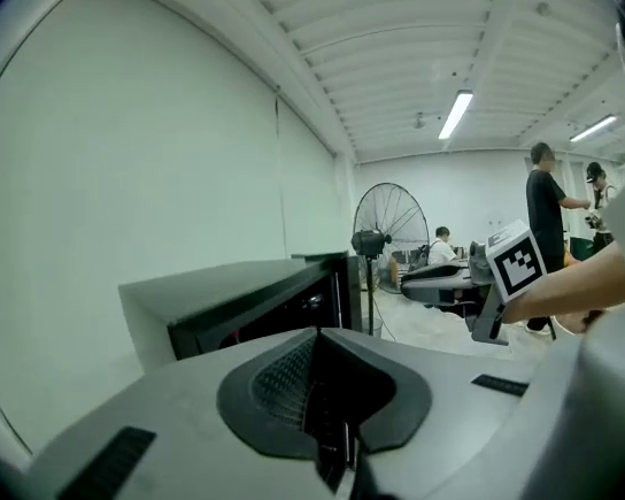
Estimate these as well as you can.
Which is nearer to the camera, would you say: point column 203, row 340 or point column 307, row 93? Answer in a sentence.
Looking at point column 203, row 340 and point column 307, row 93, what sits nearer the lens is point column 203, row 340.
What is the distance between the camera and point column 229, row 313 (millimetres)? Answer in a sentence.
From where the picture was taken, point column 229, row 313 is about 149 mm away.
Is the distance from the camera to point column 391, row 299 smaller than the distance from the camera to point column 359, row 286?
Nope
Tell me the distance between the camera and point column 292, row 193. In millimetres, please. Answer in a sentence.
The distance from the camera to point column 292, row 193 comes out to 1480 mm.
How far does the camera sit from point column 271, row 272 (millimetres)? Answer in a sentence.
Point column 271, row 272 lies at roughly 280 mm from the camera.
